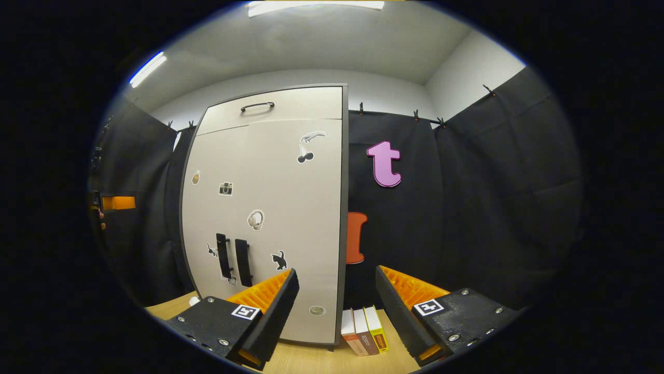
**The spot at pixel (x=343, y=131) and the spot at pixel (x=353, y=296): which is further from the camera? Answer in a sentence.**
Of the pair the spot at pixel (x=343, y=131) and the spot at pixel (x=353, y=296), the one farther out is the spot at pixel (x=353, y=296).

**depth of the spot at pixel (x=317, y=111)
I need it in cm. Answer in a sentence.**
In this image, the depth of the spot at pixel (x=317, y=111) is roughly 44.8 cm.

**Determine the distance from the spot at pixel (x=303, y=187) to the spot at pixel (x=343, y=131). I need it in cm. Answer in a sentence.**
The estimated distance from the spot at pixel (x=343, y=131) to the spot at pixel (x=303, y=187) is 20.7 cm.

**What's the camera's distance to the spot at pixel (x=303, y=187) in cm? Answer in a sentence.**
In camera coordinates, the spot at pixel (x=303, y=187) has a depth of 39.1 cm.

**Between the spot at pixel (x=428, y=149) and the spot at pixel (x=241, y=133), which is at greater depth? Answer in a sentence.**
Of the pair the spot at pixel (x=428, y=149) and the spot at pixel (x=241, y=133), the one farther out is the spot at pixel (x=428, y=149).

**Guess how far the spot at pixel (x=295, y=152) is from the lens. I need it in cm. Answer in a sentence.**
Seen from the camera, the spot at pixel (x=295, y=152) lies at a depth of 40.5 cm.

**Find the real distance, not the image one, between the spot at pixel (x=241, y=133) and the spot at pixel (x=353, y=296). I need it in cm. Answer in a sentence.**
As the crow flies, the spot at pixel (x=241, y=133) to the spot at pixel (x=353, y=296) is 98.8 cm.

